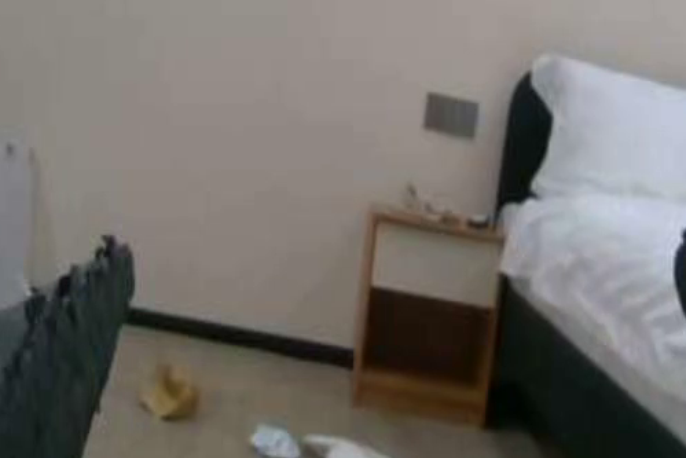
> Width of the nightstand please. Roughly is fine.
0.4 m
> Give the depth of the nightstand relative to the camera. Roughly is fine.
2.0 m
